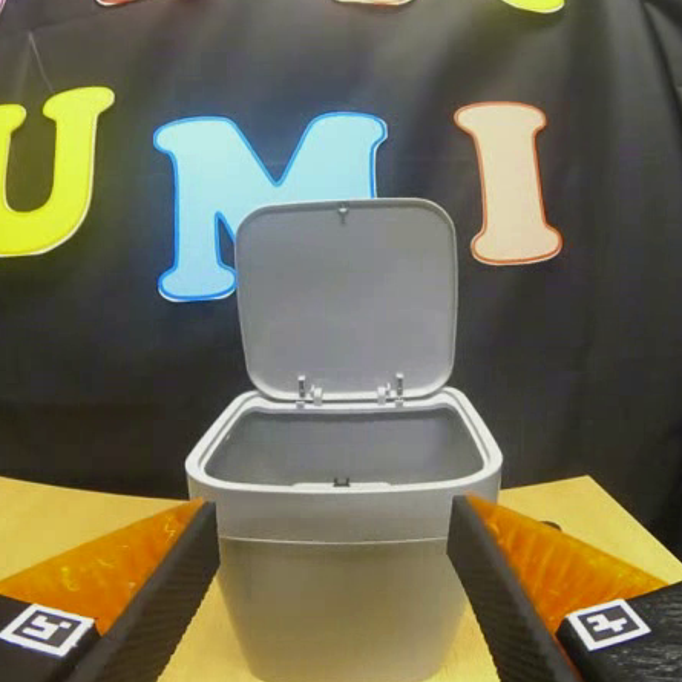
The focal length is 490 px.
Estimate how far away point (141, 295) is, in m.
0.670
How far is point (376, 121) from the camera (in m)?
0.713
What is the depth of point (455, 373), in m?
0.740
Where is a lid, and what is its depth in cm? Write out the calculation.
Position in the image: (345, 264)
Edge pixels: (237, 307), (456, 295)
Size in pixels = √((456 − 237)² + (307 − 295)²) = 219 px
True size ≈ 20.1 cm
Distance = focal length × true size ÷ size in pixels = 490 × 20.1 ÷ 219 = 45.0 cm
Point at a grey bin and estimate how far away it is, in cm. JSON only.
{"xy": [331, 463], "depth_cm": 45.9}
